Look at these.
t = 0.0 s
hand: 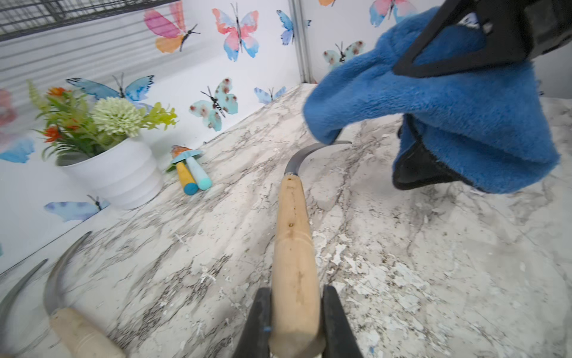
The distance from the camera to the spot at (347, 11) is 22.5 in.
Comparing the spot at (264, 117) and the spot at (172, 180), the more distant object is the spot at (264, 117).
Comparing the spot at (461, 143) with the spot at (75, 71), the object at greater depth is the spot at (75, 71).
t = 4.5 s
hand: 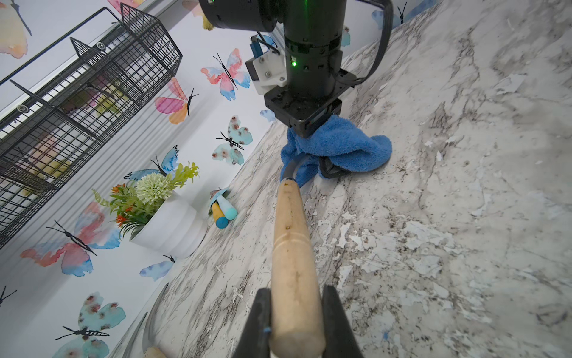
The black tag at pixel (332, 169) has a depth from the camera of 10.4 in.
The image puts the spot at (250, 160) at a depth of 22.6 in.
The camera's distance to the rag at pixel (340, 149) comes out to 8.6 in.
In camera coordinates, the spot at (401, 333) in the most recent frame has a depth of 5.3 in.
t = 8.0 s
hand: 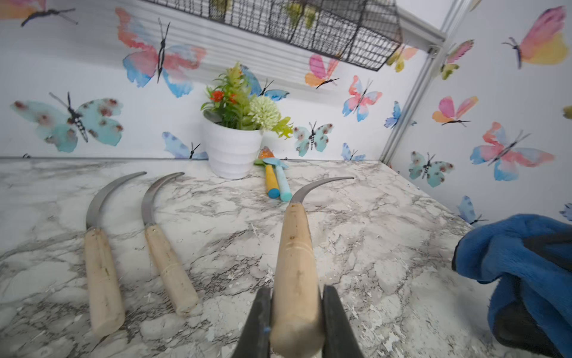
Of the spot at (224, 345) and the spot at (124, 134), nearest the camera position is the spot at (224, 345).
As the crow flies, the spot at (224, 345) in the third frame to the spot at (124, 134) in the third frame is 17.0 in.
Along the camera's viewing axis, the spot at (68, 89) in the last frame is 13.9 in out.
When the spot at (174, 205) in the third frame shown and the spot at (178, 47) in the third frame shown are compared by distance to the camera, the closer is the spot at (174, 205) in the third frame shown.
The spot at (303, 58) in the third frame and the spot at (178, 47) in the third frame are 10.9 in apart.
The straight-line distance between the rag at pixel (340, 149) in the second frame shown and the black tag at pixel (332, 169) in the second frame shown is 1.9 in.
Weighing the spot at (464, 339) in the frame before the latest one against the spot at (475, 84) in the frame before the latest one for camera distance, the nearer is the spot at (464, 339) in the frame before the latest one.
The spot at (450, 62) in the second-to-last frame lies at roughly 10.2 in from the camera.
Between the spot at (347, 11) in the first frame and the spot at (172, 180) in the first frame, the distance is 24.7 in.
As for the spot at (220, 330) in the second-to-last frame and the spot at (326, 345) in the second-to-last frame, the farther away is the spot at (220, 330) in the second-to-last frame.
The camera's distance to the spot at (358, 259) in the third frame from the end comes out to 9.0 in.
